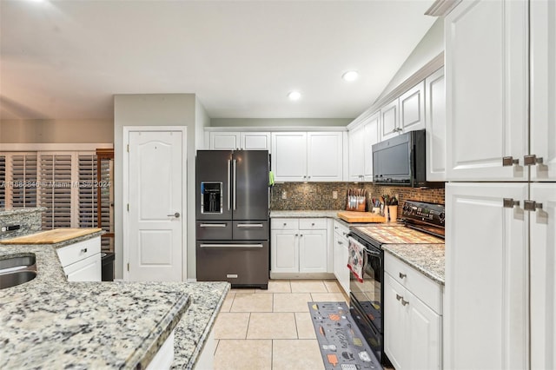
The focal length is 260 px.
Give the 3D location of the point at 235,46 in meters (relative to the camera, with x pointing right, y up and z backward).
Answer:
(-0.42, 1.39, -2.58)

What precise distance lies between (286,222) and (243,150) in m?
1.15

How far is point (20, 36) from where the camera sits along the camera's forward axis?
7.80 ft

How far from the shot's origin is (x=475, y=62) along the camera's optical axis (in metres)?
1.04

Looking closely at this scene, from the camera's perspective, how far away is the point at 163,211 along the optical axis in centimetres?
335

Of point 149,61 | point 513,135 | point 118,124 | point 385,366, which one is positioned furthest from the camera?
point 118,124

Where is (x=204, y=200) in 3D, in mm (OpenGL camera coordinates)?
(-949, -197, -3330)

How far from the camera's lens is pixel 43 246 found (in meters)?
1.68

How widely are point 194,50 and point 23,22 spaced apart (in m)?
1.42

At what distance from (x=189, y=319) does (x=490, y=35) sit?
1486 mm

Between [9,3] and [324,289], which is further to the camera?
[324,289]

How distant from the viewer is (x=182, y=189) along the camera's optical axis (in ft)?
10.9

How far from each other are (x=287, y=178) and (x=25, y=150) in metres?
4.15

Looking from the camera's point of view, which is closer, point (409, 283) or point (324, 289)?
point (409, 283)

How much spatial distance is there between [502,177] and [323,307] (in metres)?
2.35

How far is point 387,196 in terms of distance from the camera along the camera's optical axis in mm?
3207

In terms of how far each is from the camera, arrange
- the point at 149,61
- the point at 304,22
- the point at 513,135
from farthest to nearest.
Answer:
the point at 149,61 → the point at 304,22 → the point at 513,135

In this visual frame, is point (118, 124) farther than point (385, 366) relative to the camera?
Yes

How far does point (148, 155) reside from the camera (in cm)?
333

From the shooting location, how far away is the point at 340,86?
10.8 feet

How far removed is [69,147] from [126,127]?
4.96 feet

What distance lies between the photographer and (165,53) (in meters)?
2.63

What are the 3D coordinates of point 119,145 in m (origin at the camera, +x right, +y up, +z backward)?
(-2.04, 0.51, -3.32)
